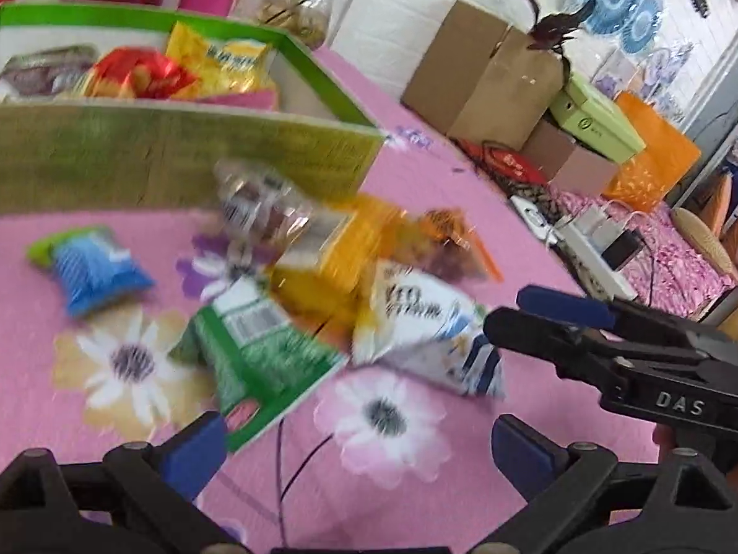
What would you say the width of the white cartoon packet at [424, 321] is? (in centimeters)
Approximately 7.5 centimeters.
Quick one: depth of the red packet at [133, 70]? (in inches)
Approximately 8.1 inches.
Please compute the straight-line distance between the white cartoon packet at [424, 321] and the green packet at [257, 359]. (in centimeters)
Approximately 9.1 centimeters.
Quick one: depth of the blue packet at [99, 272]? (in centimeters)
Approximately 17.2 centimeters.
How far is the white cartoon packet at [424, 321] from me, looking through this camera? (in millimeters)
Approximately 229 millimeters.
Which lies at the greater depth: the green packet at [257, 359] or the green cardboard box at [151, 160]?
The green cardboard box.
